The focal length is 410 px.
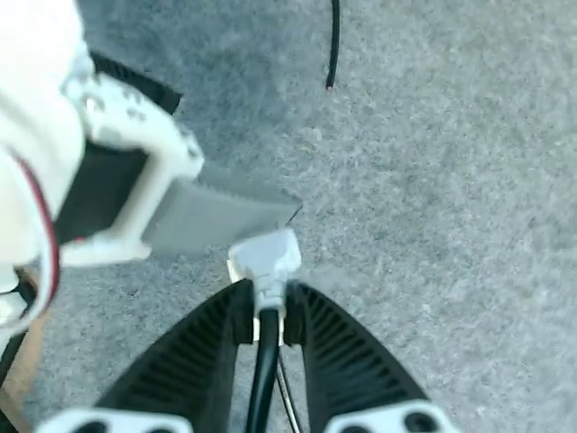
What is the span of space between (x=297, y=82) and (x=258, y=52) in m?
0.029

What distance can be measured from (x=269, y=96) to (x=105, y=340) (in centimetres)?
16.4

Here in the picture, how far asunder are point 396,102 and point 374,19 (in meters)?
0.053

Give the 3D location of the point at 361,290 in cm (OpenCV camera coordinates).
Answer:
(3.7, 4.4, 24.2)

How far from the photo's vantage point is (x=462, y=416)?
24.5 centimetres

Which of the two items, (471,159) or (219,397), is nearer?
(219,397)

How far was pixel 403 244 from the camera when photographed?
247 mm

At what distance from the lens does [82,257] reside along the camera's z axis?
119 mm

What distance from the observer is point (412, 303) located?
0.245m

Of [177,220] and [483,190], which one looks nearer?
[177,220]

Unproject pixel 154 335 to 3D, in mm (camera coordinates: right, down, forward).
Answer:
(-78, 64, 221)

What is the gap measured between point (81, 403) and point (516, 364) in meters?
0.251

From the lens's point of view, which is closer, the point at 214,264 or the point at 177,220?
the point at 177,220

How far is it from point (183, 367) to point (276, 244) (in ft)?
0.186

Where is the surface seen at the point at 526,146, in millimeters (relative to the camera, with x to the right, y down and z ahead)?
(144, -45, 259)

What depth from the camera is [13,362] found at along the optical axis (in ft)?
0.693

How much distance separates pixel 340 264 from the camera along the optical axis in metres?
0.242

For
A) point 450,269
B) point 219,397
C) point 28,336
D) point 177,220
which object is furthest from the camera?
point 450,269

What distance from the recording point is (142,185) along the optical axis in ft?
0.372

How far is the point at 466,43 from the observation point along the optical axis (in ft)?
0.847

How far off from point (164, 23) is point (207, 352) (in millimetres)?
212

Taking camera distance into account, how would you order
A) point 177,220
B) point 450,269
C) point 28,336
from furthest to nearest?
point 450,269 > point 28,336 > point 177,220

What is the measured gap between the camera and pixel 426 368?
9.60 inches
